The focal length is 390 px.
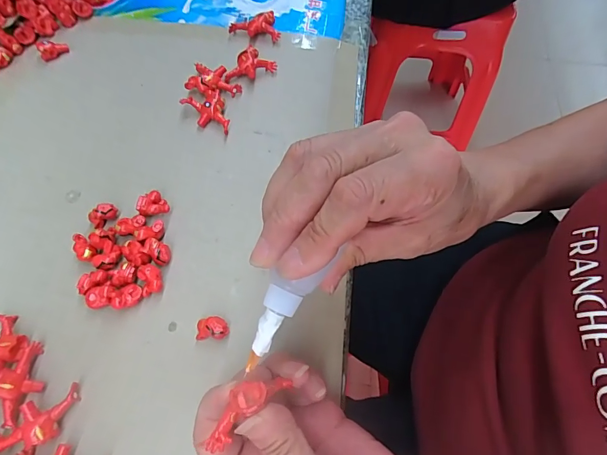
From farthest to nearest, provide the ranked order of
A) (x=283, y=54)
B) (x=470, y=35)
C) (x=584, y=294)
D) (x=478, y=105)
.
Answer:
(x=478, y=105) → (x=470, y=35) → (x=283, y=54) → (x=584, y=294)

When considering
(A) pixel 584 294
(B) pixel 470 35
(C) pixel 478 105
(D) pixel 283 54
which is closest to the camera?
(A) pixel 584 294

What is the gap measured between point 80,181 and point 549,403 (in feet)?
1.135

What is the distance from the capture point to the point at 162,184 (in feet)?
1.014

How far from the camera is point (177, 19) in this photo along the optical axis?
0.399 meters

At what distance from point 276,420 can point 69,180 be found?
0.247 meters

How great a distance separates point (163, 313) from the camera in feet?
0.879

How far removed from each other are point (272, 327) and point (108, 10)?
39.4 centimetres

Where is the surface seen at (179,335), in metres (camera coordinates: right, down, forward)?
(-0.083, 0.072, 0.262)

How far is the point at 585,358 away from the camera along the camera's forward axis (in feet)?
0.641

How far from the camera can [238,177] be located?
0.316 m

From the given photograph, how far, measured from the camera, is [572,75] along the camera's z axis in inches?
58.03

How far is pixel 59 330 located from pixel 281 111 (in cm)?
23.8

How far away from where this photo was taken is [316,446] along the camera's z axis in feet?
0.685

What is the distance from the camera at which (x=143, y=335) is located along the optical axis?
0.260 meters

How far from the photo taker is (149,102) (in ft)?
1.144

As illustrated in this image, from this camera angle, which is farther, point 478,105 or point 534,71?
point 534,71

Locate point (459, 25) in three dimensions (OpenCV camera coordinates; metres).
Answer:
(0.324, -0.420, 0.818)

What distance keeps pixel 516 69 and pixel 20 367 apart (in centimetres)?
170.6

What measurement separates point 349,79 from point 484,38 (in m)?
0.657

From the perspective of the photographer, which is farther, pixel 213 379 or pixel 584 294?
pixel 213 379

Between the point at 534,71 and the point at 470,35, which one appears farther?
the point at 534,71

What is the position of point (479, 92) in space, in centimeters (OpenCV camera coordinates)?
(44.7, -34.4, 100.4)
